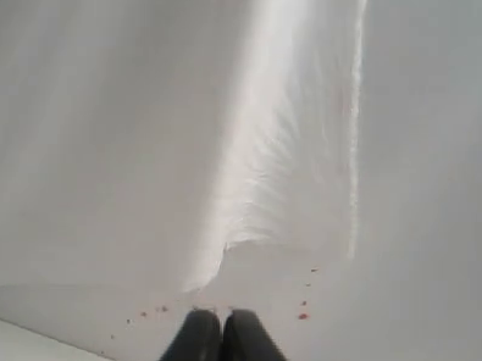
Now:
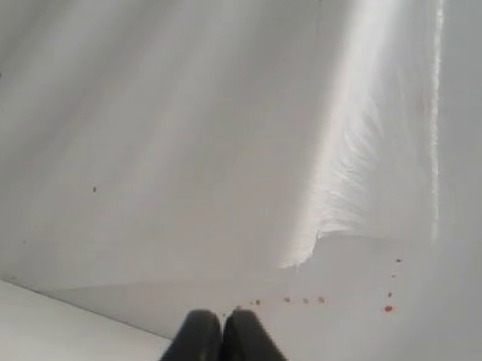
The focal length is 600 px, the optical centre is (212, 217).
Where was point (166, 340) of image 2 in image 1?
[67, 345]
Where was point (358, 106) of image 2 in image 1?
[270, 104]
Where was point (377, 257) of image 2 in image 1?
[291, 268]
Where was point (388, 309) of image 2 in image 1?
[303, 316]
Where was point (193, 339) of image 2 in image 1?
on the gripper
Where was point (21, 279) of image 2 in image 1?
out of view
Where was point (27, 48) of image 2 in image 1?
out of view
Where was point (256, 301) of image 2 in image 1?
[163, 308]
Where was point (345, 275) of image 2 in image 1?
[258, 284]
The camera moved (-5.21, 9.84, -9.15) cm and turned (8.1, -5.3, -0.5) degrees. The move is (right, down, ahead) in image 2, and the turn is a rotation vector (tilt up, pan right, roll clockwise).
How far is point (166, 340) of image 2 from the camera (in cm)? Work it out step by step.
In image 1: (67, 345)
Lens distortion: small
Without the rotation = (67, 345) rotated by (-8.1, 5.3, 0.5) degrees = (119, 433)
Disparity in y = 433 − 340 = 93 px
Pixels from centre = 433 − 217 = 216 px
Depth = (focal length × move down − pixels from centre × move ahead) / disparity = (600 × 9.84 − 216 × (-9.15)) / 93 = (5904 − (-1976.4)) / 93 = 7880.4 / 93 = 84.7 cm
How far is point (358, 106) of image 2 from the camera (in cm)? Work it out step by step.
In image 1: (270, 104)
Lens distortion: small
Without the rotation = (270, 104) rotated by (-8.1, 5.3, 0.5) degrees = (326, 190)
Disparity in y = 190 − 106 = 84 px
Pixels from centre = 190 − 217 = -27 px
Depth = (focal length × move down − pixels from centre × move ahead) / disparity = (600 × 9.84 − (-27) × (-9.15)) / 84 = (5904 − 247.05) / 84 = 5656.95 / 84 = 67.3 cm
